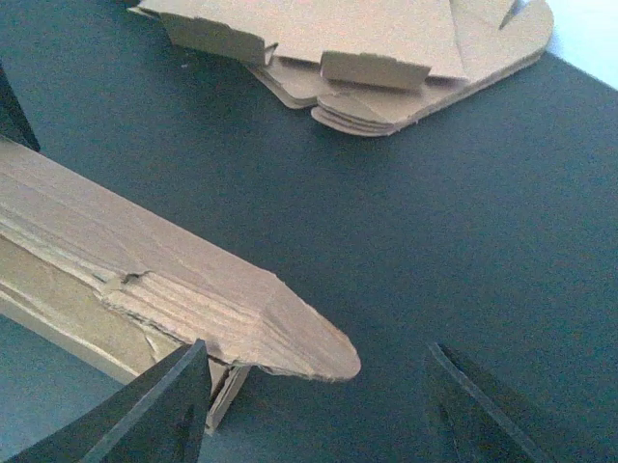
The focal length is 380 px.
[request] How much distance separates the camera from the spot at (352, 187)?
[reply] 11.8 in.
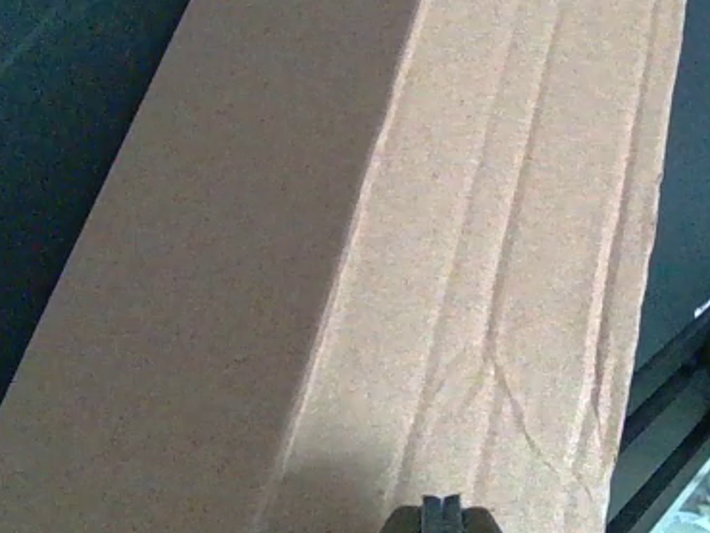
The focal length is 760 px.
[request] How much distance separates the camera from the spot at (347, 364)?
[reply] 3.9 in.
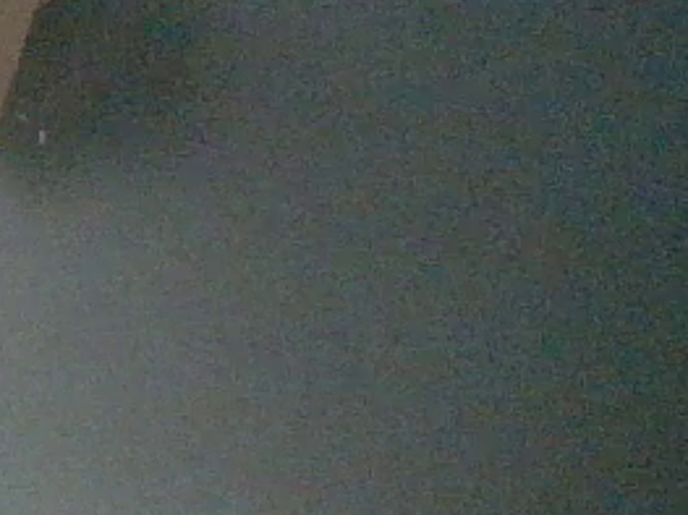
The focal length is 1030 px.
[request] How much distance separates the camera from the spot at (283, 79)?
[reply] 11.9 in.
